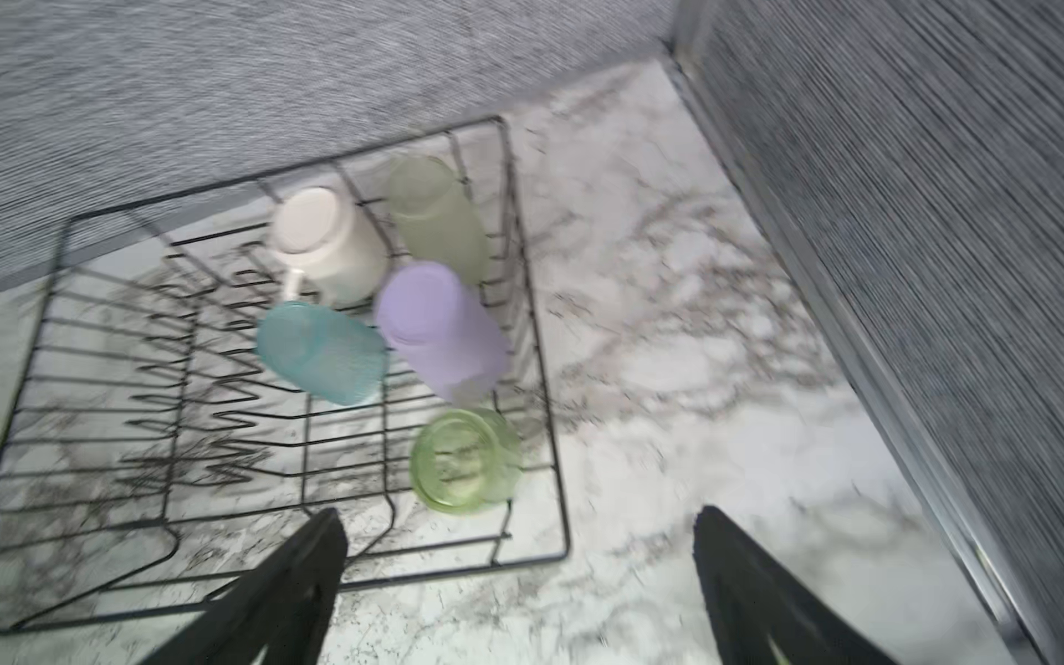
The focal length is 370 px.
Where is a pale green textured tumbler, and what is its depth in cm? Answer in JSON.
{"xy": [434, 215], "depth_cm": 29.1}
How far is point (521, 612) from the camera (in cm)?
31.4
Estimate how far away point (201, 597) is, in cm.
35.1
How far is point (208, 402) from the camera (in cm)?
41.4
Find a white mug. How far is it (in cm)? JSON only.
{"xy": [327, 243], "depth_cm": 32.9}
